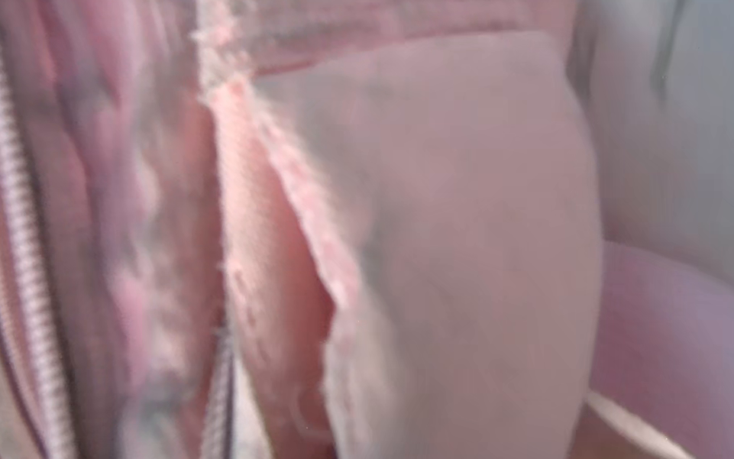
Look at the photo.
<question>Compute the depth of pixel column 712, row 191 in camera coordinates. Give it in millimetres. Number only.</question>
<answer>80</answer>
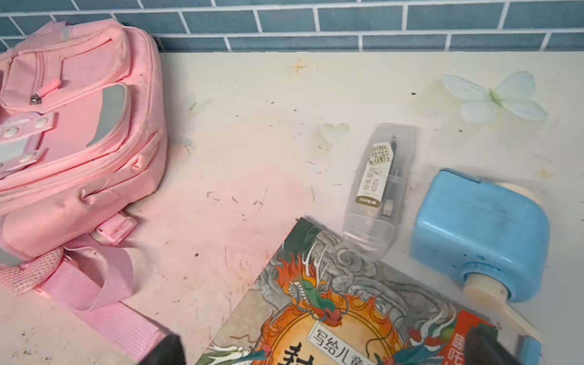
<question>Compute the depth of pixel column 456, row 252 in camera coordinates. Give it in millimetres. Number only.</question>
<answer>227</answer>
